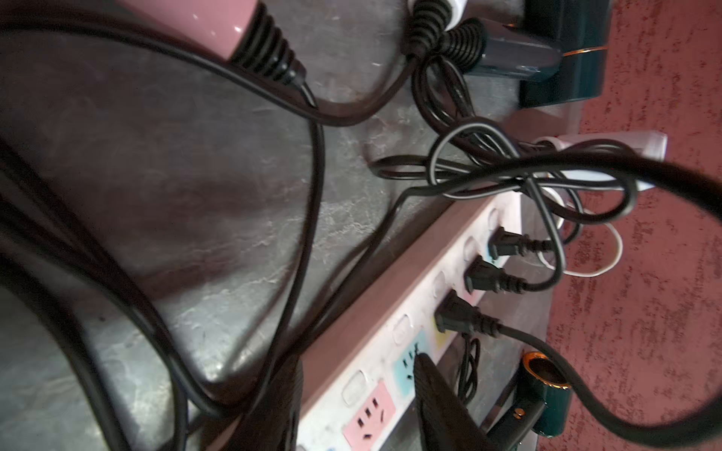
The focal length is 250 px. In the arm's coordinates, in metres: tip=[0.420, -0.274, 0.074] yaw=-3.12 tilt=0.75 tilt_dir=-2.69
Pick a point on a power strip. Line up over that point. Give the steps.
Power strip: at (359, 359)
Going straight down, the gripper lands at: (293, 310)
Gap right in the image ≈ 0.025 m
Gap up in the image ≈ -0.026 m
Image right, in the arm's axes = (cos(yaw), sin(yaw)) = (cos(-3.12), sin(-3.12)) = (-1.000, -0.022)
Image up, in the arm's axes = (-sin(yaw), cos(yaw)) = (0.022, -1.000)
Move = gap right · image right + gap up · image up = 0.025 · (-1.000, -0.022) + (-0.026) · (0.022, -1.000) = (-0.026, 0.025) m
New position = tip + move = (0.420, -0.274) + (-0.026, 0.025) = (0.394, -0.249) m
Length of the move = √((-0.026)² + 0.025²) = 0.036 m
Already lined up (within 0.02 m)? 0.036 ≥ 0.02, so no
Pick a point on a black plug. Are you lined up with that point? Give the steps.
Black plug: at (485, 277)
Going straight down, the gripper lands at: (293, 310)
Gap right in the image ≈ 0.138 m
Gap up in the image ≈ -0.006 m, ignoring height (the point only appears above the landing spot because of the viewpoint)
Image right, in the arm's axes = (cos(yaw), sin(yaw)) = (cos(-3.12), sin(-3.12)) = (-1.000, -0.022)
Image up, in the arm's axes = (-sin(yaw), cos(yaw)) = (0.022, -1.000)
Move = gap right · image right + gap up · image up = 0.138 · (-1.000, -0.022) + (-0.006) · (0.022, -1.000) = (-0.138, 0.003) m
New position = tip + move = (0.420, -0.274) + (-0.138, 0.003) = (0.282, -0.271) m
Length of the move = √((-0.138)² + 0.003²) = 0.138 m
Lined up (within 0.02 m)? 0.138 ≥ 0.02, so no
